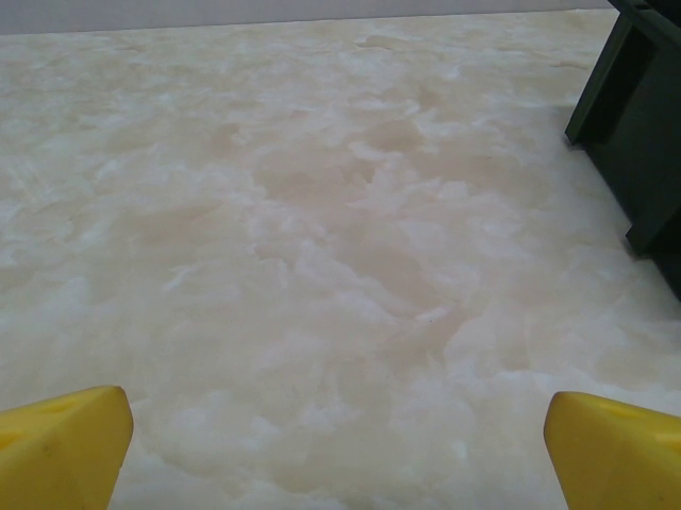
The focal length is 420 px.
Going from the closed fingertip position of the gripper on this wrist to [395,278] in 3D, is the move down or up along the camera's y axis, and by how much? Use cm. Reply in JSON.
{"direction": "up", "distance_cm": 2.5}

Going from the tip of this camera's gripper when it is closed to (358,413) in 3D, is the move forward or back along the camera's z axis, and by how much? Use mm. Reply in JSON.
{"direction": "forward", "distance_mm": 61}

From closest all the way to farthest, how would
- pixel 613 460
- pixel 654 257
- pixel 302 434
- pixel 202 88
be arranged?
pixel 613 460 → pixel 302 434 → pixel 654 257 → pixel 202 88

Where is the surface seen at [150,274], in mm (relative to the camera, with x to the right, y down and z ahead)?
(-87, 8, 199)

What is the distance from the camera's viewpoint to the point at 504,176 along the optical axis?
24.3cm

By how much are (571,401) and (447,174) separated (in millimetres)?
178

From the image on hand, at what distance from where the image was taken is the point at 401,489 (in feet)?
0.453

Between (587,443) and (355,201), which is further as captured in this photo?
(355,201)

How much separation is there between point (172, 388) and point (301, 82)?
0.247 metres

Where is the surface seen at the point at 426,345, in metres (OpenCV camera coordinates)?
(0.038, 0.036, 0.173)

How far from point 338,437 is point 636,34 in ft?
0.781

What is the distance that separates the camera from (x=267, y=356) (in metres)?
0.170

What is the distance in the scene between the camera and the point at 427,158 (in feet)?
0.835

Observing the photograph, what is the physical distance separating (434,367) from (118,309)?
5.49 inches

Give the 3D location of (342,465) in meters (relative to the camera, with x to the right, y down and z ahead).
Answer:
(0.003, 0.071, 0.143)

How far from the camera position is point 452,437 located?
0.149m

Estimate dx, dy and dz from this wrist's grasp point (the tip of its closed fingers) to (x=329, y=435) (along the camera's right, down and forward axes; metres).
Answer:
(-0.002, 0.029, 0.056)

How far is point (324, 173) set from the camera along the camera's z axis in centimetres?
24.7

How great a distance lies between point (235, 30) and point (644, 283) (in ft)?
1.238

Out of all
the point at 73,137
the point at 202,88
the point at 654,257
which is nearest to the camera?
the point at 654,257

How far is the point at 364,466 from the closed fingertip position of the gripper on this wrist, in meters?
0.062

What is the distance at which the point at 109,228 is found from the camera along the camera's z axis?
0.220 meters

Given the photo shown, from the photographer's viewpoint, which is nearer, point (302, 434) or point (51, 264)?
point (302, 434)

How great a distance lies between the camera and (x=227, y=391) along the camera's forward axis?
16.1 cm

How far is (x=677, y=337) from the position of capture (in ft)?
0.569

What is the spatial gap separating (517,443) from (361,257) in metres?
0.101
